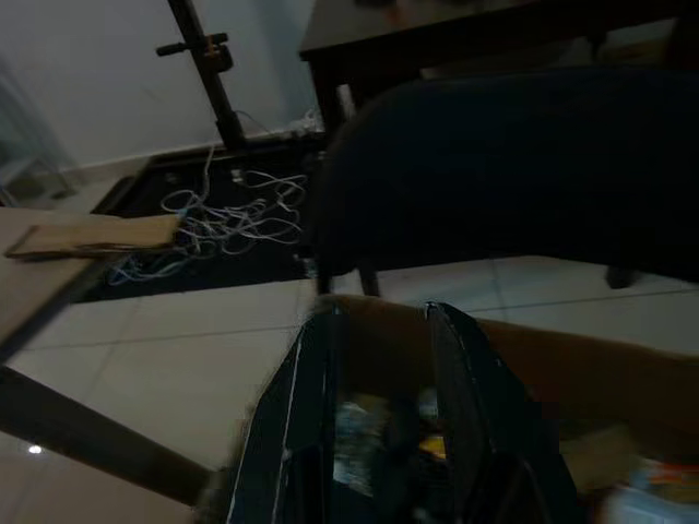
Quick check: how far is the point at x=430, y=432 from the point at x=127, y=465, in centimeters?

~35.2cm.

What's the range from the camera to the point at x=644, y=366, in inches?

~14.0in.

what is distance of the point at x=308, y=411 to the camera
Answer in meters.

~0.071m.

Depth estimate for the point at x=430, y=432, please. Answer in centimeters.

~41.1cm.

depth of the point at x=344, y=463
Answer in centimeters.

~43.0cm.

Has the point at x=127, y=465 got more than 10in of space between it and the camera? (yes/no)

Yes.

